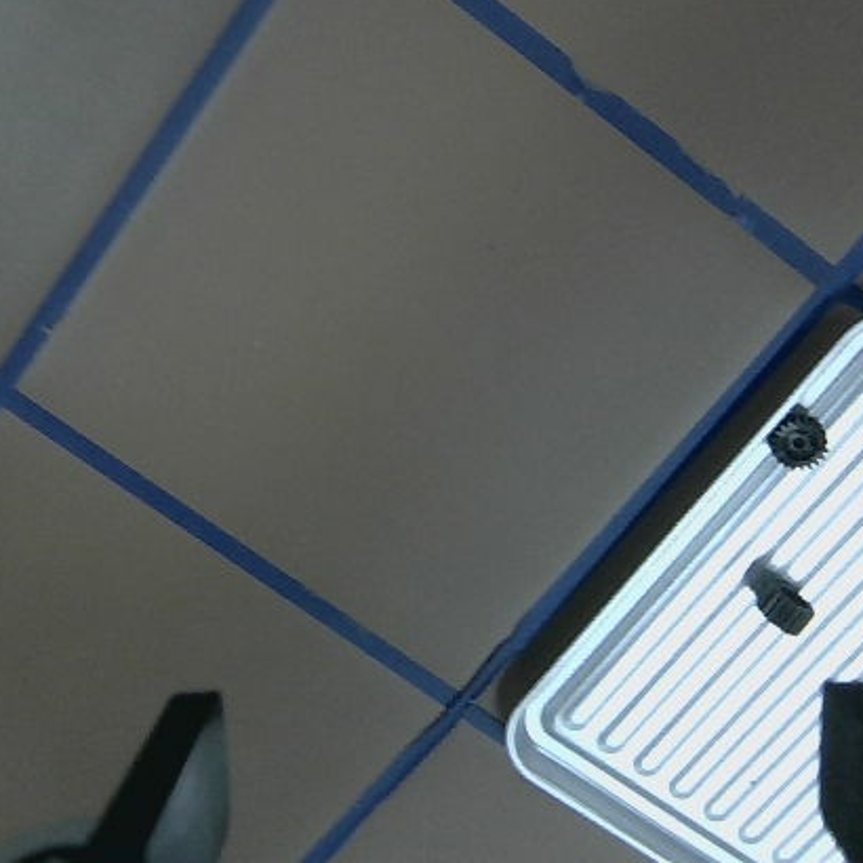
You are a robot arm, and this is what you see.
how much do we shift the wrist sideways to center the fingers on the gear
Use cm.
Right: 12.5 cm
How far must you still advance to be level with the gear (cm)?
22.3 cm
